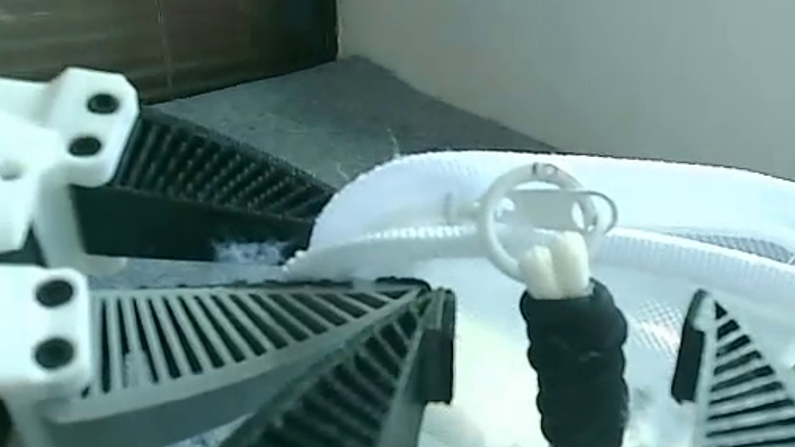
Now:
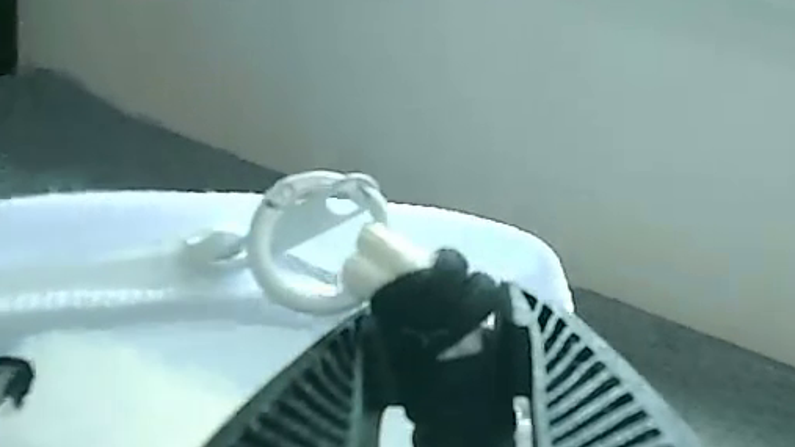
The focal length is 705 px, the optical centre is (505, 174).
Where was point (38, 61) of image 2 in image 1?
[353, 49]
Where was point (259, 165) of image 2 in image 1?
[528, 136]
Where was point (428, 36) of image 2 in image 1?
[698, 9]
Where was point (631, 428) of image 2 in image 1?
on the gripper
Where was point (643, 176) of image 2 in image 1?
out of view
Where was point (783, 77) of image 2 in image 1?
out of view
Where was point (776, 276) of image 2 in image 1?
out of view
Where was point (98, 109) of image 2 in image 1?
[399, 89]
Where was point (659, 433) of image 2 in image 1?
on the gripper
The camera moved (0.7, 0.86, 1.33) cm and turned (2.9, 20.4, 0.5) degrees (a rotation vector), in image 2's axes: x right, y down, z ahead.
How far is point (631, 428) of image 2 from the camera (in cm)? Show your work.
Same point in image 1: it moves with the camera, so can't triangulate
Depth by eye ≈ 9.1 cm
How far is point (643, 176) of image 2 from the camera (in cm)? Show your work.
Same point in image 1: out of view, so can't triangulate
Depth by eye ≈ 49.9 cm
